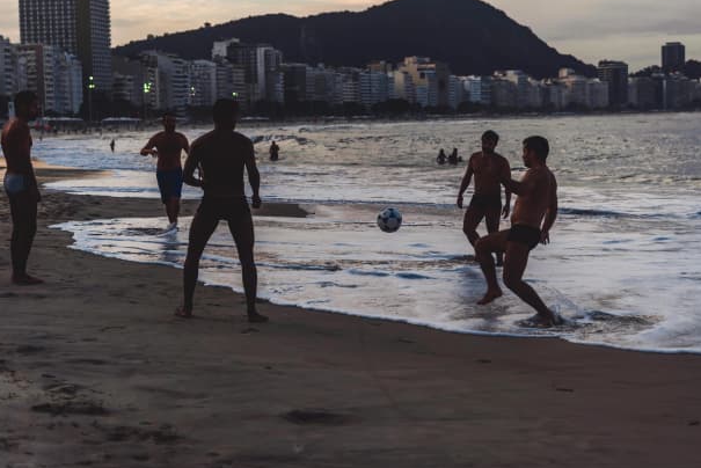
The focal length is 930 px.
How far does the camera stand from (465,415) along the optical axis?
444 centimetres

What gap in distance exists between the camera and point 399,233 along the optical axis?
532 inches

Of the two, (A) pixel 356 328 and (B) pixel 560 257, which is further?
(B) pixel 560 257

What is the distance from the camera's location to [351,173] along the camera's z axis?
34.4m

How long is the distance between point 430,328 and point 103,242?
19.9 ft

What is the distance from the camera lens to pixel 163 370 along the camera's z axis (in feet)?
16.9

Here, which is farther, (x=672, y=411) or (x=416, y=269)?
(x=416, y=269)

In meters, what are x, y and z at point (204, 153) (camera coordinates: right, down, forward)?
(-1.04, -0.58, 6.64)

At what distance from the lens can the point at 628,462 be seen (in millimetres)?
3809

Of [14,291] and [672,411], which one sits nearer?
[672,411]

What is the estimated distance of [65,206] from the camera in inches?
662

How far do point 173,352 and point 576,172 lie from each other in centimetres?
3672

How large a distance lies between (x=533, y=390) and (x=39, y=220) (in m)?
11.0

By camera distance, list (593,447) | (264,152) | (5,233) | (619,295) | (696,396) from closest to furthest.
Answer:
(593,447) < (696,396) < (619,295) < (5,233) < (264,152)

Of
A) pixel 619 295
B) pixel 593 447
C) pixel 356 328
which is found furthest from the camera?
pixel 619 295

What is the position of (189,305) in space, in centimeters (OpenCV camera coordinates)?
(-119, 53, 688)

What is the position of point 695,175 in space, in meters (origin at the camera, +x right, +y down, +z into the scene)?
(13.94, -2.37, 37.89)

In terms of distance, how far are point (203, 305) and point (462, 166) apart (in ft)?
117

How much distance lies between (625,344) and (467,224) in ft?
12.6

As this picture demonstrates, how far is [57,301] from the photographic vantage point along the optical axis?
7.26 m

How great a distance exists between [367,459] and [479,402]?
109cm

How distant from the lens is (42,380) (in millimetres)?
4779

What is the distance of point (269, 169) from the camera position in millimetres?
38054
